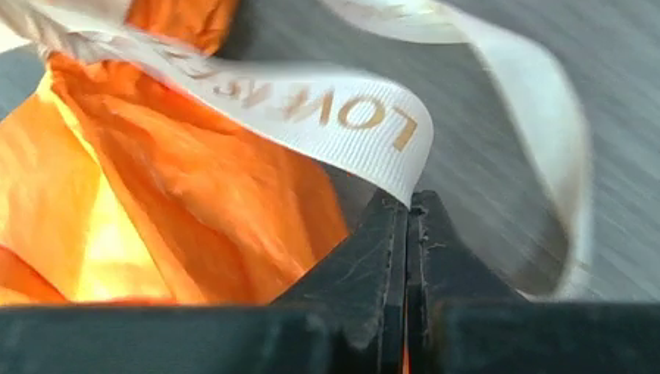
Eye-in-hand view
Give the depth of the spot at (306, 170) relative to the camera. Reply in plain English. The image puts the spot at (306, 170) at a depth of 0.204 meters.
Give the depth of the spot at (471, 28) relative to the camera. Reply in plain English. The image puts the spot at (471, 28) at a depth of 0.221 meters.
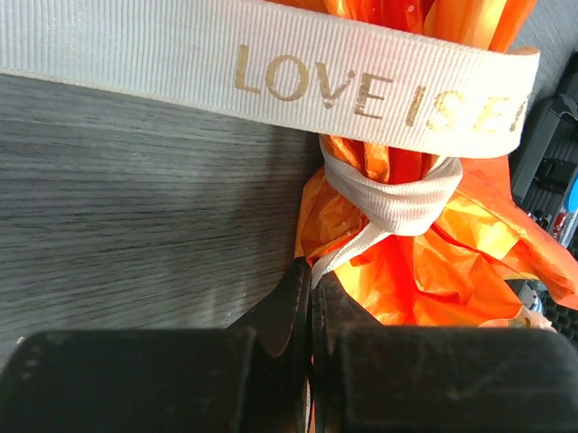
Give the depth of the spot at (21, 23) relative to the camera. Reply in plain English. The image puts the spot at (21, 23) at a depth of 0.077 meters.
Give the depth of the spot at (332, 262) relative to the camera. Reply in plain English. The image puts the spot at (332, 262) at a depth of 0.122 meters.
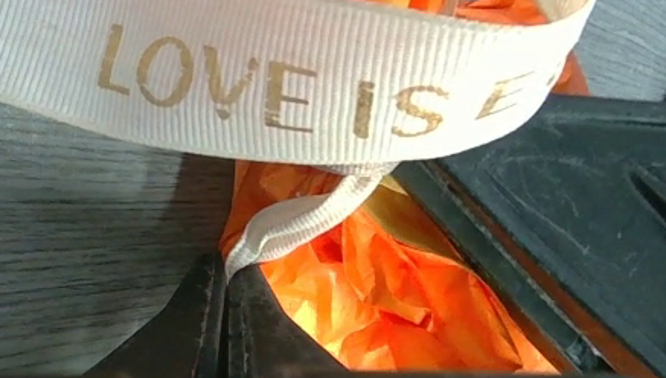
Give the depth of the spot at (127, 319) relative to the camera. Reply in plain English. The image puts the spot at (127, 319) at a depth of 0.138 meters.
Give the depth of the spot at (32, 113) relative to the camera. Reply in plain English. The image puts the spot at (32, 113) at a depth of 0.107 meters.
